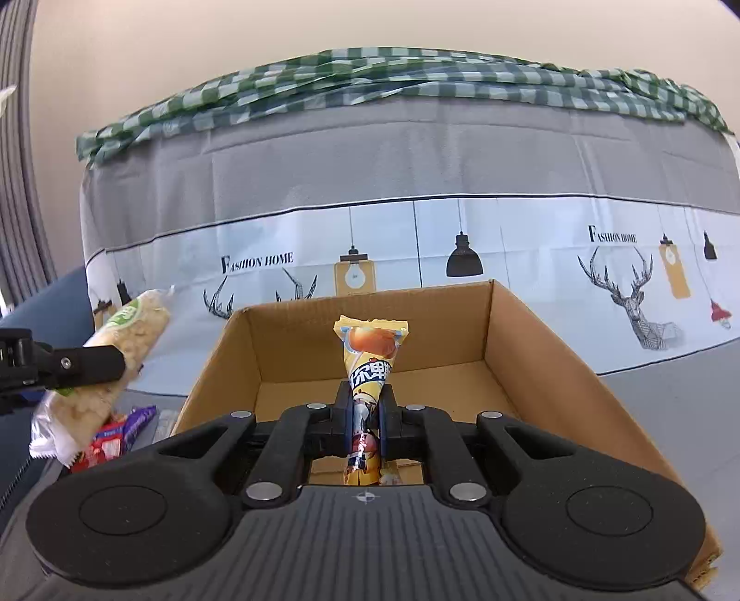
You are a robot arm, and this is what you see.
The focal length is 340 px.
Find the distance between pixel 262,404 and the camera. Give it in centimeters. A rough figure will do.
36cm
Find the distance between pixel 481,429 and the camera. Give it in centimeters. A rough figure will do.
8cm
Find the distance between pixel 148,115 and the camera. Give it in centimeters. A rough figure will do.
42cm
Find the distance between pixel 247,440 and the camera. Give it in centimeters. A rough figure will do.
8cm
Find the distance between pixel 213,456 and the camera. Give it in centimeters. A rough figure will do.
7cm
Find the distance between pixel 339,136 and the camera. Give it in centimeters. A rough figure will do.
49cm
